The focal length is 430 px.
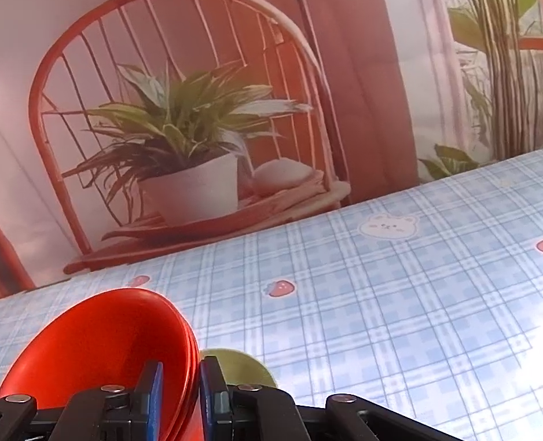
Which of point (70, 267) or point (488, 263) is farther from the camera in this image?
point (70, 267)

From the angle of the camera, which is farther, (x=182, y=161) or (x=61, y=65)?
(x=182, y=161)

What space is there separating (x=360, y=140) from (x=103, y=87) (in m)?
0.37

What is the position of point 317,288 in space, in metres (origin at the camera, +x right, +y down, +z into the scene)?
(0.045, 0.064, 0.412)

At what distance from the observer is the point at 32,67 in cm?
50.6

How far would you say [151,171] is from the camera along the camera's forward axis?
1.980ft

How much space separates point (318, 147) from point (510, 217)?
11.75 inches

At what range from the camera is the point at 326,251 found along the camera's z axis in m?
0.46

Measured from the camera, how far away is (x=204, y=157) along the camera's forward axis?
603 mm

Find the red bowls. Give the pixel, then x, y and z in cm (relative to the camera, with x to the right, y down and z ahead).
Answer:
(106, 360), at (-7.7, 6.6, 18.7)

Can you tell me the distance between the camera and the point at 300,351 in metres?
0.35

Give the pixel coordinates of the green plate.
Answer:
(234, 366)

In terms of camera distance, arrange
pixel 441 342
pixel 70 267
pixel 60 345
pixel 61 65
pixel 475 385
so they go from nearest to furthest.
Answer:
pixel 60 345 < pixel 475 385 < pixel 441 342 < pixel 61 65 < pixel 70 267

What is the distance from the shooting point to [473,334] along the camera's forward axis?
311 millimetres

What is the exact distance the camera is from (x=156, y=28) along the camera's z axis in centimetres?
50.8

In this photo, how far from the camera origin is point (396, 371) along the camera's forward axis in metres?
0.30

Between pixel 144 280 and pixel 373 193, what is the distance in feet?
1.24

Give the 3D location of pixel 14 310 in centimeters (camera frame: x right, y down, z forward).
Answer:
(-36.1, 12.4, 52.9)

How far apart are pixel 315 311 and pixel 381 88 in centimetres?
35.8
